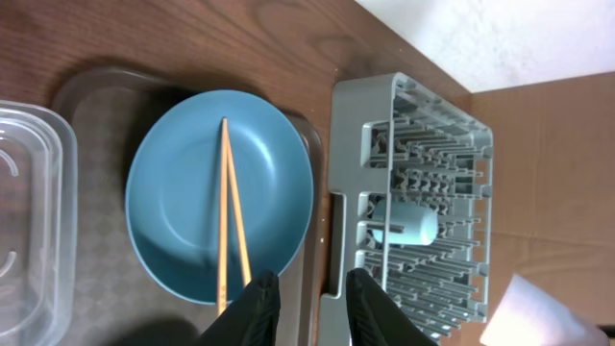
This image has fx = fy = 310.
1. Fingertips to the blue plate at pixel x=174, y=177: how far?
around 24.4 centimetres
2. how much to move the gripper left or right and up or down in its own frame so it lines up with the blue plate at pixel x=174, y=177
13.0 centimetres to the left, 6.3 centimetres down
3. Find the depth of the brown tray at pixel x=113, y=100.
around 26.4 centimetres
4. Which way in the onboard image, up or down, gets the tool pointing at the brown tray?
up
